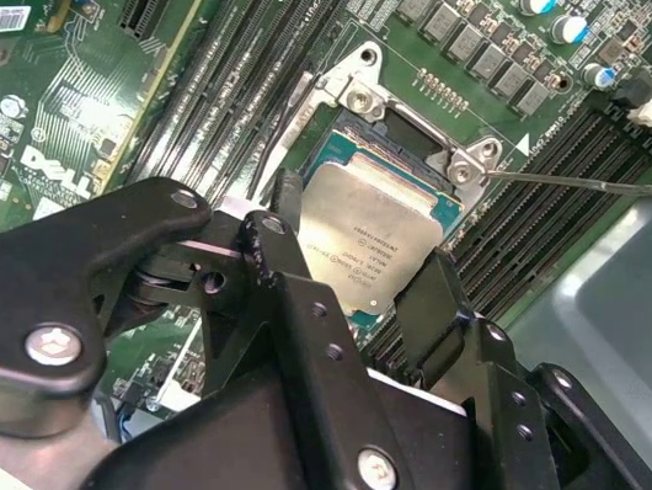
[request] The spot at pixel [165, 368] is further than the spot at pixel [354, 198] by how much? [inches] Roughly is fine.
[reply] about 3 in
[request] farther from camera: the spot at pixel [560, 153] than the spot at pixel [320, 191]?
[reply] yes
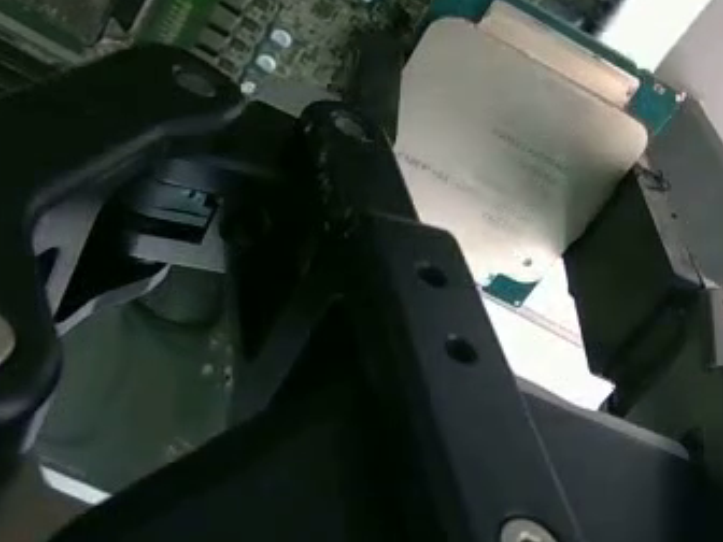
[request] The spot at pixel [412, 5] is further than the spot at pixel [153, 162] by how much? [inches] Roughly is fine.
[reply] about 9 in
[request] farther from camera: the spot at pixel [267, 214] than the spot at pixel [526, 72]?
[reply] no
